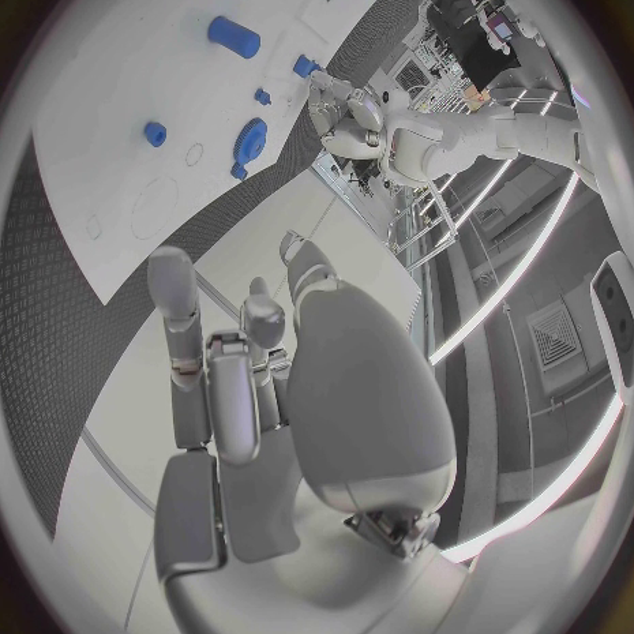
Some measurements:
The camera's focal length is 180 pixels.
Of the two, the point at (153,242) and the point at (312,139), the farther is the point at (312,139).
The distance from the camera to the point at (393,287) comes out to 55.6 inches.
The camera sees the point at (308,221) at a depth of 49.2 inches.
